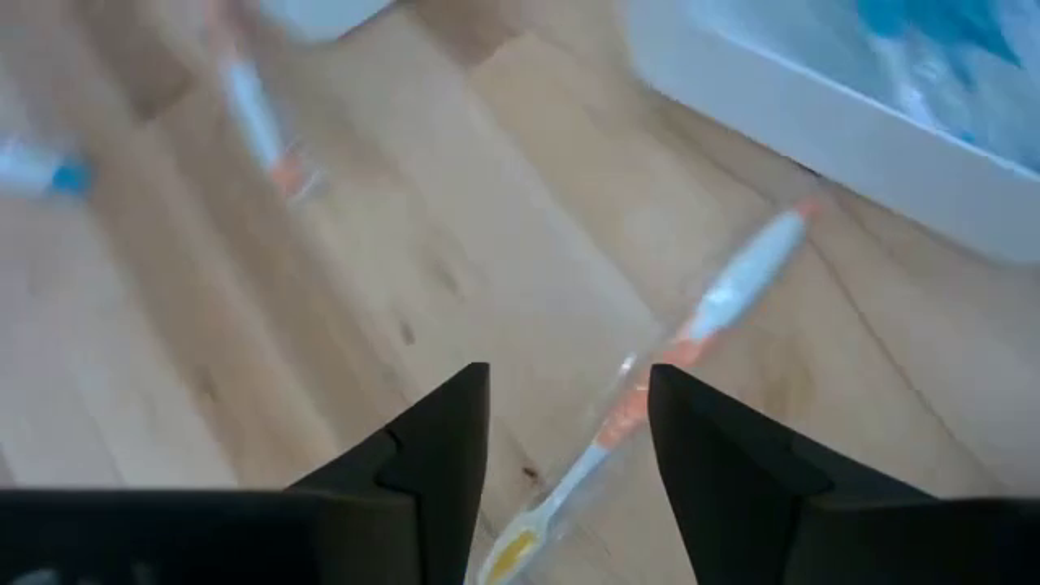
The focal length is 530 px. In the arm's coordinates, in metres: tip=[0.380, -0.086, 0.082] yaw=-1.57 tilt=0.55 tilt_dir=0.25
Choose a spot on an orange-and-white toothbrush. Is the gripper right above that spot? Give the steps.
Orange-and-white toothbrush: pixel (749, 273)
Spot straight below the gripper: (585, 386)
Error right in the image ≈ 0.061 m
Error up in the image ≈ 0.040 m
Image right, in the arm's axes = (cos(yaw), sin(yaw)) = (cos(-1.57), sin(-1.57)) = (0.001, -1.000)
Image up, in the arm's axes = (-sin(yaw), cos(yaw)) = (1.000, 0.001)
Move = error right × image right + error up × image up = 0.061 × (0.001, -1.000) + 0.040 × (1.000, 0.001) = (0.040, -0.061) m
Target = tip + move = (0.380, -0.086) + (0.040, -0.061) = (0.420, -0.147) m
Length of the move = √(0.040² + (-0.061)²) = 0.073 m
Lined up (within 0.02 m)? 0.073 ≥ 0.02, so no
